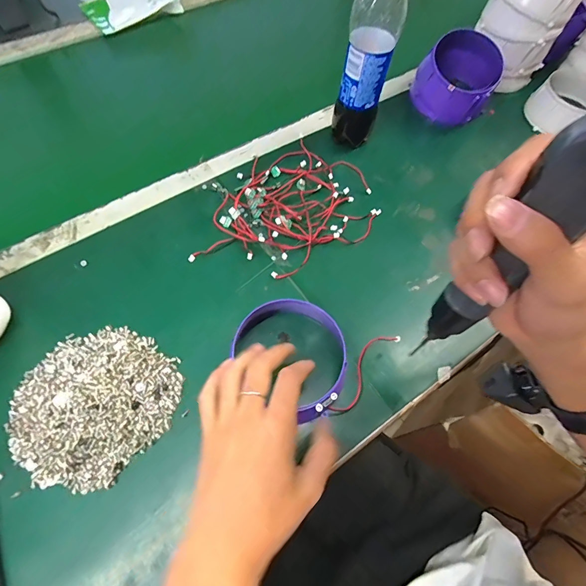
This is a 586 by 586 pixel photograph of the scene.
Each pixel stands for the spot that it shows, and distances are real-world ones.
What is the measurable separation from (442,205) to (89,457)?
0.525 metres

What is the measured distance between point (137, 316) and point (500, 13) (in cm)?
69.0

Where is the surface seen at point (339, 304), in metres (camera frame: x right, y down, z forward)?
(0.058, 0.015, 0.443)

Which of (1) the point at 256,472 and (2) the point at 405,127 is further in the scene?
(2) the point at 405,127

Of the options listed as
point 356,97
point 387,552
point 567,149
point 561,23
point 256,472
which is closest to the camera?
point 567,149

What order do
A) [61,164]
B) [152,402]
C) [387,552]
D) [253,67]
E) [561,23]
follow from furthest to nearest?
[61,164], [253,67], [561,23], [387,552], [152,402]

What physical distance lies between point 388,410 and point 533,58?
0.614m

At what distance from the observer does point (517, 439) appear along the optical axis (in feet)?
1.905

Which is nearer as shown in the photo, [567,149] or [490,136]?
[567,149]

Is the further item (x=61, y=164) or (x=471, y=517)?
(x=61, y=164)

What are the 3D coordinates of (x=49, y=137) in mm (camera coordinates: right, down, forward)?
(-655, -418, 960)

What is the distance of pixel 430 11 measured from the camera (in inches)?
47.67

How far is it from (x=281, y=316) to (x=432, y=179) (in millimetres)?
300

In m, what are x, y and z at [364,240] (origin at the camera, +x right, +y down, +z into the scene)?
(0.094, -0.068, 0.470)

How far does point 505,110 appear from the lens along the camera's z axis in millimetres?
608

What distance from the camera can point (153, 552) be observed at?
1.049 ft

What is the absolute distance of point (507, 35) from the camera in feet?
1.922

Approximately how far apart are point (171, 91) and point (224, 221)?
2.125 feet

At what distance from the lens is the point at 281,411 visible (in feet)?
0.859

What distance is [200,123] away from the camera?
0.951m

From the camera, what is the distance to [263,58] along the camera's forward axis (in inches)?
31.30

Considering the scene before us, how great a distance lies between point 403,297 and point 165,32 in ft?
2.498

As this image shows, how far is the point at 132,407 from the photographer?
35.8 cm
